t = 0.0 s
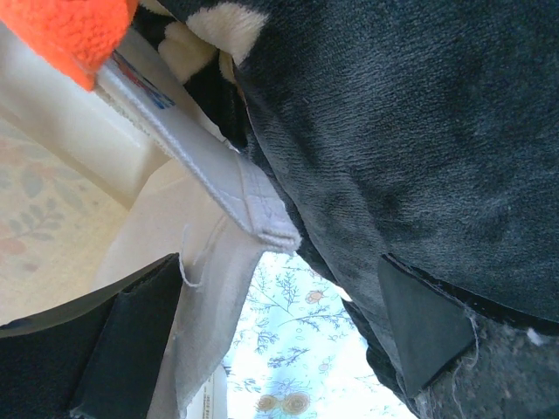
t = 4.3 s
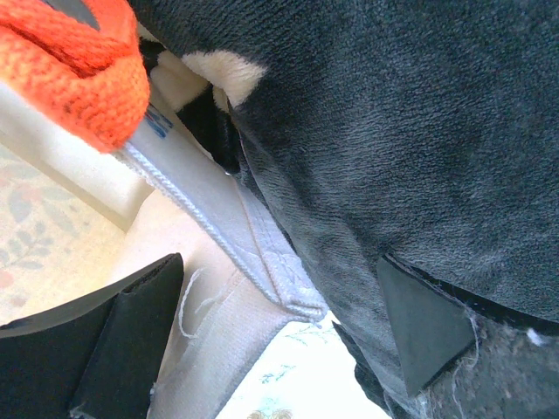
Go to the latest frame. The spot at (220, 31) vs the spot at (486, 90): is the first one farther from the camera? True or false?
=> True
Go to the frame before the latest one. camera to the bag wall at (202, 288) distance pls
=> 13.3 centimeters
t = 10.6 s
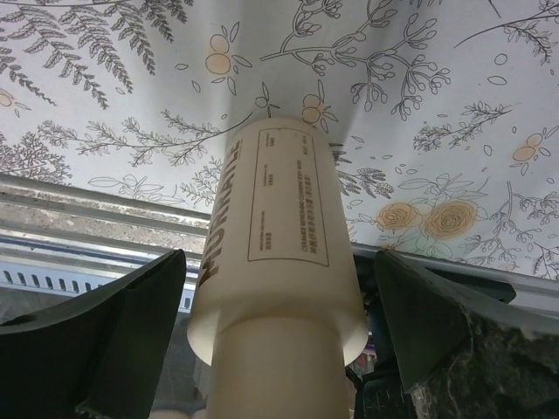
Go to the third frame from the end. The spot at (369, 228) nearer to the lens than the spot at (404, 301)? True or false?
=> False
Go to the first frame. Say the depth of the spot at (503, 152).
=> 12.2 centimeters
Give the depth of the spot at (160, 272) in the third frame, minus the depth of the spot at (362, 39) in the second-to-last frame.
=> 2.1 centimeters
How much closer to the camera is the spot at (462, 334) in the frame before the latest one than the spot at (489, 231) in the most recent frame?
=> 18.9 centimeters
